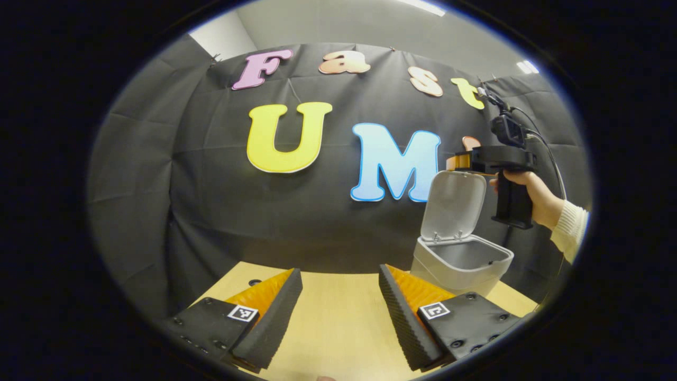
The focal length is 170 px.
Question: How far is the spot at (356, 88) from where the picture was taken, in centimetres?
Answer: It's roughly 58.9 cm from the lens.

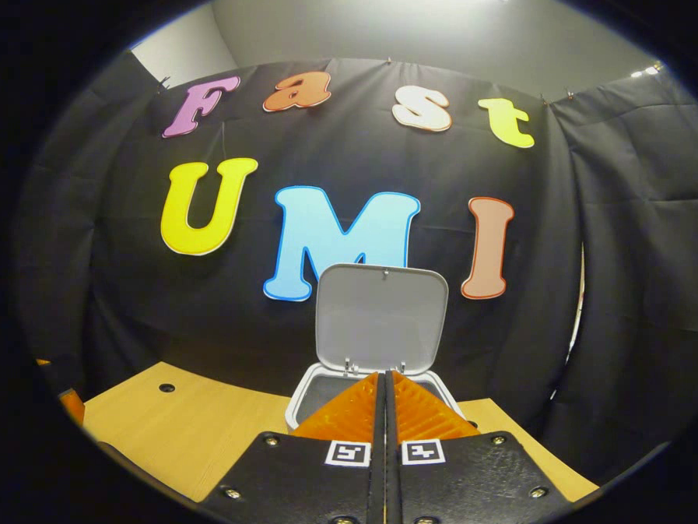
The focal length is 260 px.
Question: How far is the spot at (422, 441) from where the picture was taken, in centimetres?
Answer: It's roughly 6.1 cm from the lens.

